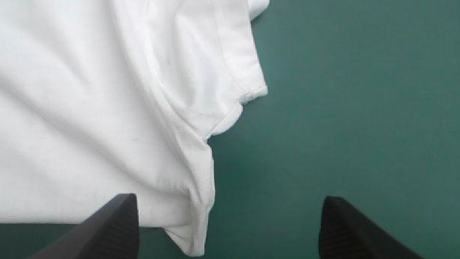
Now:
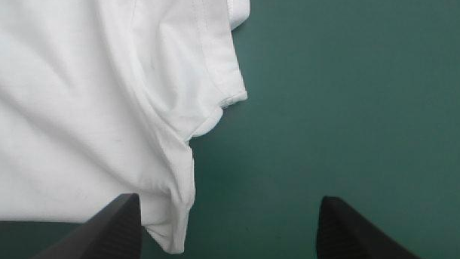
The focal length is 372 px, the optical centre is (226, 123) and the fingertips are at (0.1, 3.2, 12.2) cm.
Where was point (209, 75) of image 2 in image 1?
[227, 70]
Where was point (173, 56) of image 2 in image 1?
[190, 49]
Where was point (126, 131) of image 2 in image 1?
[143, 130]
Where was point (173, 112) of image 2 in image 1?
[191, 110]
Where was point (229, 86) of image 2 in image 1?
[249, 80]
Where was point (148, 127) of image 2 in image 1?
[166, 126]
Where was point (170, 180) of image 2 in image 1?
[188, 180]
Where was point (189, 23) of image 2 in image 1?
[206, 14]
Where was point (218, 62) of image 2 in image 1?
[237, 55]
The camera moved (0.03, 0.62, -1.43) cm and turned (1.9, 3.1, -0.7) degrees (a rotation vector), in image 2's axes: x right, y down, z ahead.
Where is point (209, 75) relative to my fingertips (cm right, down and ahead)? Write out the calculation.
Same point in image 1: (227, 70)
Lens distortion: small
With the camera's turn undone = (227, 70) rotated by (-1.9, -3.1, 0.7) degrees = (207, 82)
Disparity in y = 82 − 75 = 7 px, too small to triangulate
Depth ≈ 25.2 cm
Right of the camera = (x − centre x) × depth ÷ focal length = (209 − 226) × 25.2 ÷ 372 = -1.2 cm
Down from the camera = (y − centre y) × depth ÷ focal length = (75 − 123) × 25.2 ÷ 372 = -3.3 cm
Offset = (right, down, depth) − fingertips = (-1.2, -3.3, 25.2) − (0.1, 3.2, 12.2) = (-1.3, -6.5, 13.0) cm
Would the fingertips close on that exact spot? no
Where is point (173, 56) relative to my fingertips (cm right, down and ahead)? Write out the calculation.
Same point in image 1: (190, 49)
Lens distortion: small
With the camera's turn undone = (190, 49) rotated by (-1.9, -3.1, 0.7) degrees = (171, 61)
Disparity in y = 61 − 56 = 5 px, too small to triangulate
Depth ≈ 25.1 cm
Right of the camera = (x − centre x) × depth ÷ focal length = (173 − 226) × 25.1 ÷ 372 = -3.6 cm
Down from the camera = (y − centre y) × depth ÷ focal length = (56 − 123) × 25.1 ÷ 372 = -4.5 cm
Offset = (right, down, depth) − fingertips = (-3.6, -4.5, 25.1) − (0.1, 3.2, 12.2) = (-3.7, -7.7, 12.9) cm
Would the fingertips close on that exact spot? no
